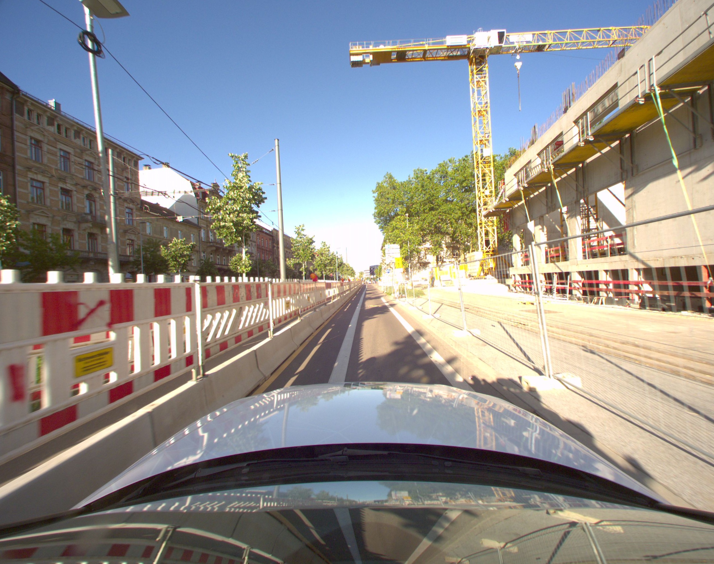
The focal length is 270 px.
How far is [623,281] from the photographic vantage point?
46.0 feet

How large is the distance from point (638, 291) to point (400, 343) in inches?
512

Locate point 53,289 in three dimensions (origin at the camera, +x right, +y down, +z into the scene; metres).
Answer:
(-29.27, 0.83, 25.36)

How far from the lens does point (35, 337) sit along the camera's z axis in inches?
59.4

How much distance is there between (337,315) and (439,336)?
6.03 meters

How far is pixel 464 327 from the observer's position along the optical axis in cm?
734

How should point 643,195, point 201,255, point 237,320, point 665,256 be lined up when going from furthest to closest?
1. point 201,255
2. point 643,195
3. point 665,256
4. point 237,320

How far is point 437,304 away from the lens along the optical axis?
622 inches

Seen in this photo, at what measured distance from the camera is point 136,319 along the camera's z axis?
86.4 inches

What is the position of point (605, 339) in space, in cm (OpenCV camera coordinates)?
(501, 120, 550)

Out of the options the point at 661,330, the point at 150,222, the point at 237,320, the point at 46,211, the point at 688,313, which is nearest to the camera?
the point at 237,320

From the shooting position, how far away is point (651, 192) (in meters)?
11.4

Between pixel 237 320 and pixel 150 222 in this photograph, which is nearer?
pixel 237 320

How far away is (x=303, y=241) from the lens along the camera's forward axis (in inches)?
822

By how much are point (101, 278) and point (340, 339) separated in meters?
36.5

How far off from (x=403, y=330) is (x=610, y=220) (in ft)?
90.4

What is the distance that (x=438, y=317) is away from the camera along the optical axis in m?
10.7

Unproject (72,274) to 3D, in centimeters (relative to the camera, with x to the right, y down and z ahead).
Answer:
(-2875, -60, 2656)

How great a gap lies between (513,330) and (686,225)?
9084mm

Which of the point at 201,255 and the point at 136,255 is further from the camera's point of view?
the point at 201,255

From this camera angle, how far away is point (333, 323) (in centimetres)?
1003

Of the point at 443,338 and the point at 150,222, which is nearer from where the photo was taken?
the point at 443,338

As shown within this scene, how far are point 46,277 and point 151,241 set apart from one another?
29.3 feet
